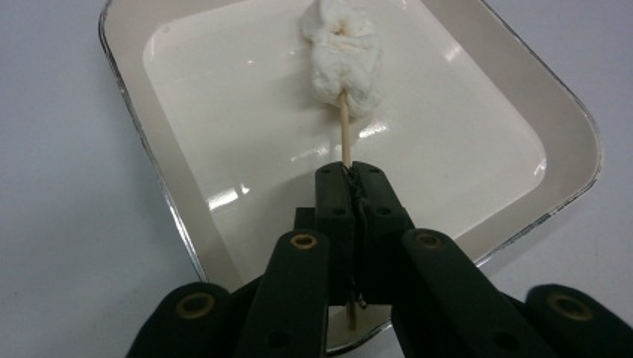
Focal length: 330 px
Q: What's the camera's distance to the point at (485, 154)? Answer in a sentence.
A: Its depth is about 5.2 in.
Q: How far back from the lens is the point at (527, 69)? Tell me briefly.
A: Around 5.3 in.
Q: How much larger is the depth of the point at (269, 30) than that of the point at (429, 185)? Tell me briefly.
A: 0.8 in.
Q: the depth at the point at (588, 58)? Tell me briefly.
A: About 6.5 in from the camera.
